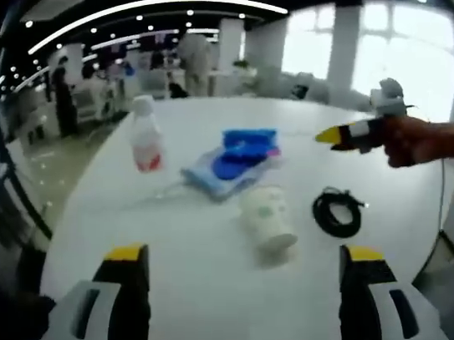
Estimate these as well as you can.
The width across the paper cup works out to 2 inches.
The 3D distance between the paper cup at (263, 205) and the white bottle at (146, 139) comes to 8 inches.
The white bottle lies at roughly 9 inches from the camera.
